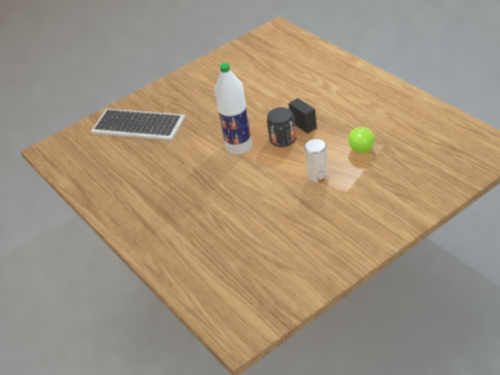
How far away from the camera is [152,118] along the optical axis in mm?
2701

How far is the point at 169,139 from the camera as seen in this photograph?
2.612 m

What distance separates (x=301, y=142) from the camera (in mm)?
2521

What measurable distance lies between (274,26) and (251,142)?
729 millimetres

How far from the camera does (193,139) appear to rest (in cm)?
260.8

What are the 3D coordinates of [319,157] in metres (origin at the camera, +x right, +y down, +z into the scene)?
(0.205, -0.088, 2.298)

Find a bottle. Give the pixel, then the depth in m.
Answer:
[233,112], 2.406 m

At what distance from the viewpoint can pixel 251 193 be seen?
7.780 ft

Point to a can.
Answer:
(316, 160)

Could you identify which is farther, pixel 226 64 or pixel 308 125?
pixel 308 125

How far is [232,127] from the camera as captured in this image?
96.30 inches

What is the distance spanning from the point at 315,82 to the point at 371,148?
1.472 feet

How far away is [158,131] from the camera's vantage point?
8.651 feet

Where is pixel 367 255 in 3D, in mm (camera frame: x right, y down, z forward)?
(319, 186, 2123)

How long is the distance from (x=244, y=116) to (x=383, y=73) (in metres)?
0.598

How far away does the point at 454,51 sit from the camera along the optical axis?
3.890 m

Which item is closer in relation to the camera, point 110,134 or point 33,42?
point 110,134

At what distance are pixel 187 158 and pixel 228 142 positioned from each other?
0.483 feet
